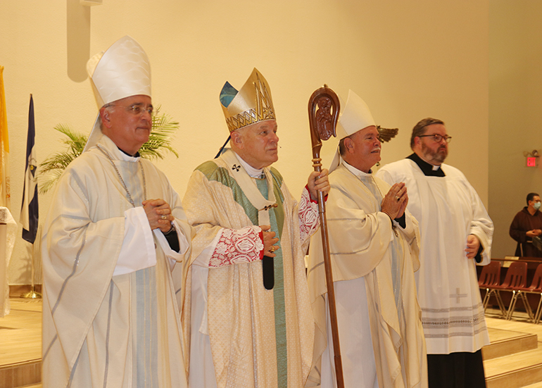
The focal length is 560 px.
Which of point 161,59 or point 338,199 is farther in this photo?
point 161,59

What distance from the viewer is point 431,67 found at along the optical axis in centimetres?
1116

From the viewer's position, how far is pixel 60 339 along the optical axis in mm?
2207

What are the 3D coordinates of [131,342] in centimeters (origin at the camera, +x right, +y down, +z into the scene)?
(-58, 61, 231)

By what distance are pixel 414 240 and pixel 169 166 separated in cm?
462

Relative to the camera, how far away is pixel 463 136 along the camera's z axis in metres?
11.7

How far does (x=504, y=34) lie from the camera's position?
1483 cm

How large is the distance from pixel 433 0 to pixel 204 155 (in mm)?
6187

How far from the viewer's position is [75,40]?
729cm

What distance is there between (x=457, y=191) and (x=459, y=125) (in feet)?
24.3

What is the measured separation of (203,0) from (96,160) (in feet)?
21.0

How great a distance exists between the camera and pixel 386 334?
139 inches

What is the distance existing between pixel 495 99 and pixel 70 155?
39.7ft

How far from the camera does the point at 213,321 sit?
2812 millimetres

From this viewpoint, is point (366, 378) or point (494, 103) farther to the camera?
point (494, 103)

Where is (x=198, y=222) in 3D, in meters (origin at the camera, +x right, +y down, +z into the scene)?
(-0.37, 0.15, 2.88)

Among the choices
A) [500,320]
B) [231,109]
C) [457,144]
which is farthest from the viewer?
[457,144]

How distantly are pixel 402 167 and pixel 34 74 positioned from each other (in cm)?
486

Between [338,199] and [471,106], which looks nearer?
[338,199]

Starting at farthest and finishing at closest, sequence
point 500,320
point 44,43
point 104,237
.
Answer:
point 500,320 > point 44,43 > point 104,237

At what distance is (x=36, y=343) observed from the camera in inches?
184

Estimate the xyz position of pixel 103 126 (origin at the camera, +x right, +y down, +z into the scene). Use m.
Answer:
(-0.77, -0.31, 2.55)

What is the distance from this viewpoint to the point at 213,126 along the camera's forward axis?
324 inches
